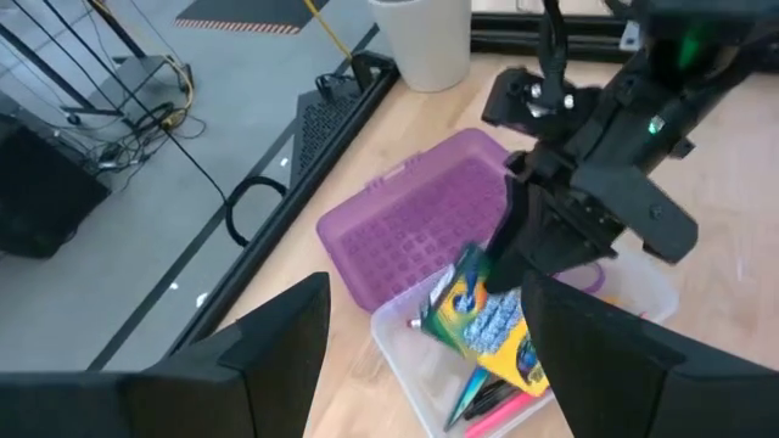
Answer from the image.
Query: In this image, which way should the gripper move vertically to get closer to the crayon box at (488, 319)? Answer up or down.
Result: down
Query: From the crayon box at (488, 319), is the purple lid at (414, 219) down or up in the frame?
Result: up
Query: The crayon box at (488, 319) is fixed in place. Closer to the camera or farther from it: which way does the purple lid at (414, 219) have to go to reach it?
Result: closer
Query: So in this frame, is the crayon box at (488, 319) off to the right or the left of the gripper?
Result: right
